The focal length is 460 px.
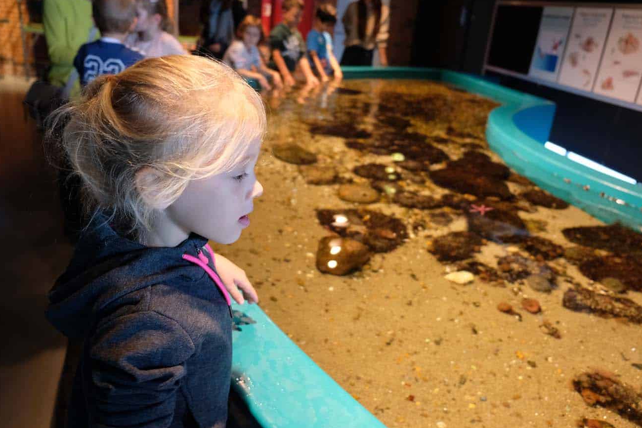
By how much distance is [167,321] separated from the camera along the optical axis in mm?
775

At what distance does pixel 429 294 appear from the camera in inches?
81.3

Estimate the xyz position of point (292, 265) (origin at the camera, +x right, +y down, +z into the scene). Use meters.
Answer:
(-0.13, 0.25, 2.18)

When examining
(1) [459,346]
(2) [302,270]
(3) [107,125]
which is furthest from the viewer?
(2) [302,270]

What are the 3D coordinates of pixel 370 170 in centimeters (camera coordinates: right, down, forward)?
(36, -31, 334)

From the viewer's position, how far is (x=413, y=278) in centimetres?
218

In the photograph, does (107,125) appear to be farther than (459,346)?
No

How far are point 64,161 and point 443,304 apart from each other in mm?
1557

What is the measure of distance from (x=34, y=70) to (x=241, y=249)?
21.8ft

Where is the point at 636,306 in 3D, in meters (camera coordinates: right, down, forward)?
(1.46, 0.43, 2.12)

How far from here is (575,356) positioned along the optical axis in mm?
1766

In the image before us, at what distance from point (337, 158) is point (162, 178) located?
2.77 meters

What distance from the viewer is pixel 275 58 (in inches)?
225

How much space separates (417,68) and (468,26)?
6.90 feet

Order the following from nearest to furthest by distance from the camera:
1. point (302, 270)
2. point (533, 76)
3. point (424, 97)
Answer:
1. point (302, 270)
2. point (424, 97)
3. point (533, 76)

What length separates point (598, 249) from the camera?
8.45 ft

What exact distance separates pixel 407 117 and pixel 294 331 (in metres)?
3.53

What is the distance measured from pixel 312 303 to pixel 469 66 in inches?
312

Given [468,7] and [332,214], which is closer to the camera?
[332,214]

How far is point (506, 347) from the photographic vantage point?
1772 millimetres

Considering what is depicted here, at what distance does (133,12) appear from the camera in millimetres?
2426

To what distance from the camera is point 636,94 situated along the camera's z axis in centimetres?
552
